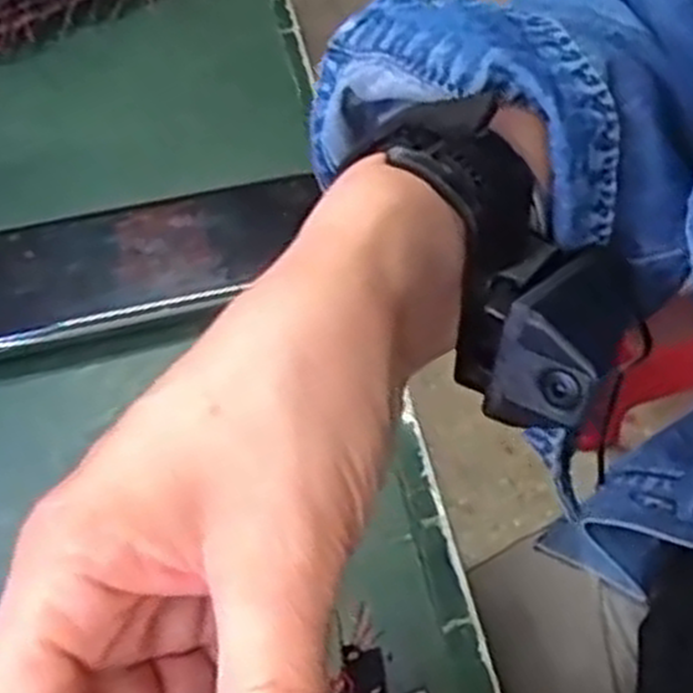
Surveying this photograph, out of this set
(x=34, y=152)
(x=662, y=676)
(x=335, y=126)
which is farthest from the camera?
(x=34, y=152)

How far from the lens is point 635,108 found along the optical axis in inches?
11.64

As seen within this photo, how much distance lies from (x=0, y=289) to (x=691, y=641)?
321 millimetres

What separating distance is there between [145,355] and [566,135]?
222mm

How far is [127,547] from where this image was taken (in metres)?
0.197

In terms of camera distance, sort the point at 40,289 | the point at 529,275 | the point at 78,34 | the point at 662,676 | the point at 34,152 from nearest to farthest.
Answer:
the point at 529,275
the point at 662,676
the point at 40,289
the point at 34,152
the point at 78,34

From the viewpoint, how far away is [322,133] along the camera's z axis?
1.023ft

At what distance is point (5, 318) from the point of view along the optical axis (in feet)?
1.406

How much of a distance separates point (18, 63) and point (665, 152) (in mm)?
398

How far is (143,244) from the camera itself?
0.448m

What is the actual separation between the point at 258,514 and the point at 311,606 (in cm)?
2.1

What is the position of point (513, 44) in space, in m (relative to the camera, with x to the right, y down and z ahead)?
(0.049, -0.088, 0.276)

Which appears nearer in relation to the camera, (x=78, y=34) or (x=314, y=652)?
(x=314, y=652)

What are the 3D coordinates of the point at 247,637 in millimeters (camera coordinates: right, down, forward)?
(-19, 56, 193)

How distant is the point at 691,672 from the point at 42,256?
0.323 m

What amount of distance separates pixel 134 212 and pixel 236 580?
29.8 cm

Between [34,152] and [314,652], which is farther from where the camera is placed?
[34,152]

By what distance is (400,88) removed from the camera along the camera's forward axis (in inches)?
11.20

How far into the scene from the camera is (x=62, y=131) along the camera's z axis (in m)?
0.531

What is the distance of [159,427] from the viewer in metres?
0.204

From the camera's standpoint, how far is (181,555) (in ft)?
0.651

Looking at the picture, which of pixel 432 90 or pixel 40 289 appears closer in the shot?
pixel 432 90

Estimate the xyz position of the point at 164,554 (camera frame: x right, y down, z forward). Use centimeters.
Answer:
(-3.5, 4.1, 19.8)
